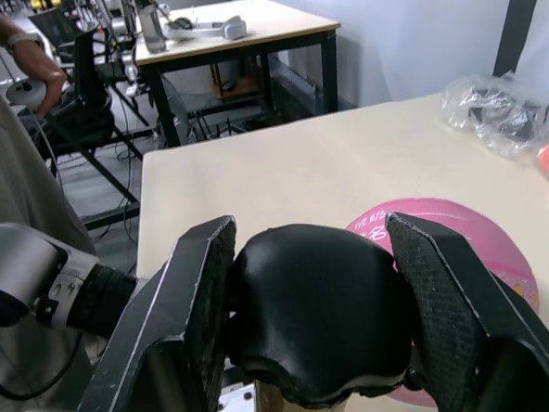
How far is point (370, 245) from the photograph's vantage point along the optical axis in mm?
90

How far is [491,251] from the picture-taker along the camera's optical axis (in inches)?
10.20

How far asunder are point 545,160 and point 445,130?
214 millimetres

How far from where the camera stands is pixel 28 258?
11.63 inches

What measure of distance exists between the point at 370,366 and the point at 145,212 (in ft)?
1.962

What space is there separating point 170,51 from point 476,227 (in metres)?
1.391

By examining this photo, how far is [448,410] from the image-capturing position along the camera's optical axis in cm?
6.5

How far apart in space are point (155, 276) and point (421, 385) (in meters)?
0.067

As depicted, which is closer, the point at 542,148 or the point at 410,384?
the point at 410,384

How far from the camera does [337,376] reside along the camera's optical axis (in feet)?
0.212

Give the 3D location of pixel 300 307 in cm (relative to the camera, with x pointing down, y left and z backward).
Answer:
(2.0, -0.5, -7.2)

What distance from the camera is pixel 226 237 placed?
0.087m

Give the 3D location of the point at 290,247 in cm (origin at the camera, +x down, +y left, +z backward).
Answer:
(1.0, -0.4, -8.5)

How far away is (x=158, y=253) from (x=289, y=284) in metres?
0.483

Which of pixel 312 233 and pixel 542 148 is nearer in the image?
pixel 312 233

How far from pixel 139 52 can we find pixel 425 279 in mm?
1599

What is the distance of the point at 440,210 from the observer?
0.945 ft

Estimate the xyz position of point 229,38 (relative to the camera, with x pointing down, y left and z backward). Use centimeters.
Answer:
(-67.3, 18.1, -145.3)

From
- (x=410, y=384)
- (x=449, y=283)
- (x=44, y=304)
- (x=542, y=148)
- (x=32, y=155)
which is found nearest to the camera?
(x=449, y=283)

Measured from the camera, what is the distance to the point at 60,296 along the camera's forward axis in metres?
0.299

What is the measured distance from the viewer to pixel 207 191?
2.123ft

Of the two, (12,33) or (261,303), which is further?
(12,33)

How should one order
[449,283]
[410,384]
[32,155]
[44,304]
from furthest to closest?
[32,155]
[44,304]
[410,384]
[449,283]
